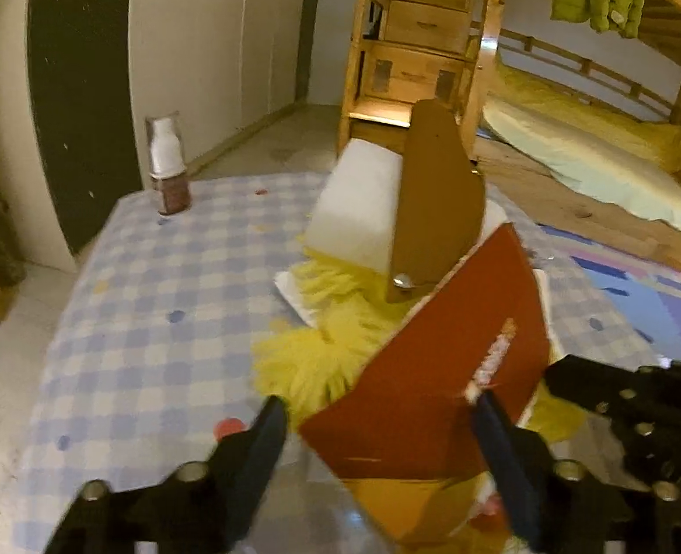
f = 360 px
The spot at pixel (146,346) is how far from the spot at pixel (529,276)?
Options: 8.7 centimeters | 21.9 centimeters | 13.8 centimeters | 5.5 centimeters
21.9 centimeters
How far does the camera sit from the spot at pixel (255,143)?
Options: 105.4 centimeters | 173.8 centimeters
173.8 centimeters
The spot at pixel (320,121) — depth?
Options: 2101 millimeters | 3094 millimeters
2101 millimeters
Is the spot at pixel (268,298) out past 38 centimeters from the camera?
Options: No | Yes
No
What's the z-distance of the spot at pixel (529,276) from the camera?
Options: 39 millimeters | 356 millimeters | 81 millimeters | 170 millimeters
170 millimeters
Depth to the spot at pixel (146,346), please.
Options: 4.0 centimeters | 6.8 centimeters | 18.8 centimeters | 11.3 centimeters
18.8 centimeters
